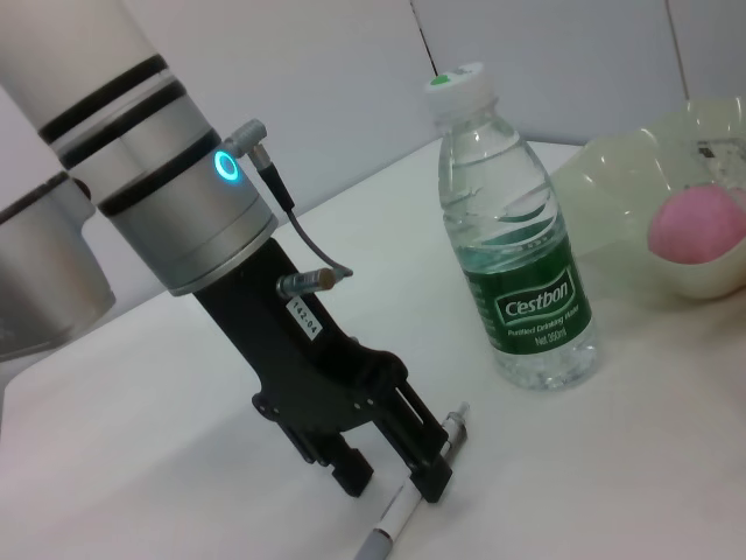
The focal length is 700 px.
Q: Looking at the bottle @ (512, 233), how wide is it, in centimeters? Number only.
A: 5.7
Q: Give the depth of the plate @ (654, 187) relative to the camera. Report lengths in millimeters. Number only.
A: 517
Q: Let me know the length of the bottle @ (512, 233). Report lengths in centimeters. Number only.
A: 17.7
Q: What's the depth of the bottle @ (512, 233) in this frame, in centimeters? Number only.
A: 34.8
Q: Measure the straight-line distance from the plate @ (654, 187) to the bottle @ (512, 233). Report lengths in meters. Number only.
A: 0.220
